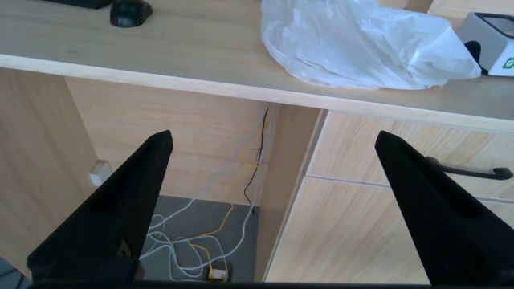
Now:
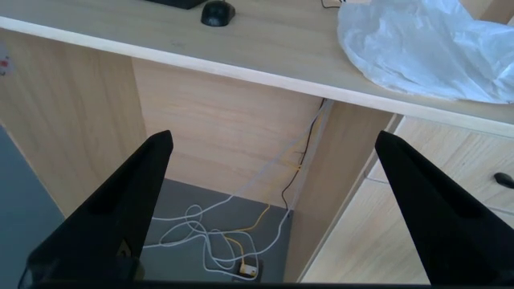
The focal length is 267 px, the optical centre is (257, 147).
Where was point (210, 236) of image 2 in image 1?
[175, 245]
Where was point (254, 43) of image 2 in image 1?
[170, 44]
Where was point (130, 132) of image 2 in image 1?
[71, 147]
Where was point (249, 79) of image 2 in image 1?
[159, 85]
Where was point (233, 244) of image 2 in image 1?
[199, 250]
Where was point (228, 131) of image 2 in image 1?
[179, 134]
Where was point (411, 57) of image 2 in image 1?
[329, 48]
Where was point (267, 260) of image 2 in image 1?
[236, 261]
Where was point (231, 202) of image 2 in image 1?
[194, 207]
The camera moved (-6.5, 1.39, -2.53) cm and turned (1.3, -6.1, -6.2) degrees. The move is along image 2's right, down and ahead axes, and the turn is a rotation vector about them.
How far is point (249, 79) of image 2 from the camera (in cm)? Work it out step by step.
Same point in image 1: (159, 85)
Lens distortion: small
Without the rotation = (159, 85) rotated by (-1.3, 6.1, 6.2) degrees = (197, 85)
Parallax in x = 197 − 249 = -52 px
Pixels from centre = 197 − 257 = -60 px
Depth = (focal length × move right − pixels from centre × move ahead) / parallax = (267 × (-6.5) − (-60) × (-2.53)) / (-52) = (-1735.5 − 151.8) / (-52) = -1887.3 / (-52) = 36.3 cm
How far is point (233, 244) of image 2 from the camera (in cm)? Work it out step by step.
Same point in image 1: (199, 250)
Lens distortion: small
Without the rotation = (199, 250) rotated by (-1.3, 6.1, 6.2) degrees = (217, 250)
Parallax in x = 217 − 233 = -16 px
Pixels from centre = 217 − 257 = -40 px
Depth = (focal length × move right − pixels from centre × move ahead) / parallax = (267 × (-6.5) − (-40) × (-2.53)) / (-16) = (-1735.5 − 101.2) / (-16) = -1836.7 / (-16) = 114.8 cm
